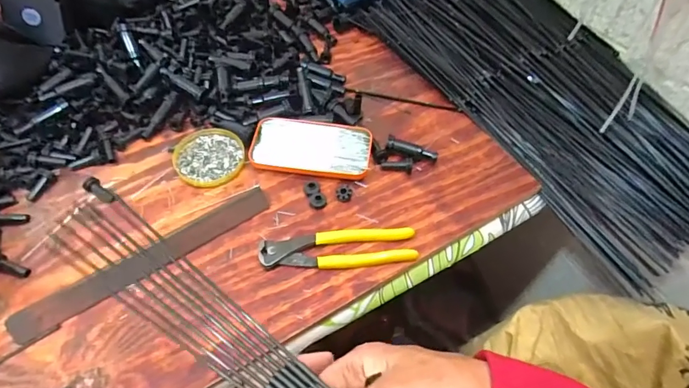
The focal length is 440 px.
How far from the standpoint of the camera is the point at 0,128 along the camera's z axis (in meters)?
0.543

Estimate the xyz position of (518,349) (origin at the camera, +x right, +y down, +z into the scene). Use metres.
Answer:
(0.258, 0.231, 0.645)

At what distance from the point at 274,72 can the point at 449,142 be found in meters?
0.268

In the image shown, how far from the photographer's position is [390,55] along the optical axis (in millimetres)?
683

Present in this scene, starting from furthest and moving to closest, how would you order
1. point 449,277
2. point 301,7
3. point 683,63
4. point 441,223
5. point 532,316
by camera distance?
1. point 449,277
2. point 301,7
3. point 532,316
4. point 683,63
5. point 441,223

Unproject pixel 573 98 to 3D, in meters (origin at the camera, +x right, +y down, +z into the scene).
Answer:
(0.308, -0.129, 0.585)

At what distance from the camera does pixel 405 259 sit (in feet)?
1.526

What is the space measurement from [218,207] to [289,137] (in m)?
0.127

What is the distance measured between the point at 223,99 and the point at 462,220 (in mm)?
339

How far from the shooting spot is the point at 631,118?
0.554 meters

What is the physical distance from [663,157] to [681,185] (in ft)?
0.127

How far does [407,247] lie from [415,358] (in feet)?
0.671

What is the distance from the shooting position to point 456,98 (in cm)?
61.3

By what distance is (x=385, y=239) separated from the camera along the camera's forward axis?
480 millimetres

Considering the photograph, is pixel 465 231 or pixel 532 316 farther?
pixel 532 316

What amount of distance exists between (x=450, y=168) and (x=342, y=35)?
12.08 inches

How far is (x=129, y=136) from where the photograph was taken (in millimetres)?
553

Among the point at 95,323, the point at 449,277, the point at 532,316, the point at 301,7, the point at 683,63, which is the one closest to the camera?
the point at 95,323

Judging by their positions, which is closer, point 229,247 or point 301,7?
point 229,247

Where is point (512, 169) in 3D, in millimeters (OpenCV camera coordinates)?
(214, -31, 554)

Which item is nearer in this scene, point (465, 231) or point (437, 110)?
point (465, 231)

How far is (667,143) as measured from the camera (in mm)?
544

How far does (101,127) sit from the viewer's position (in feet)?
1.800
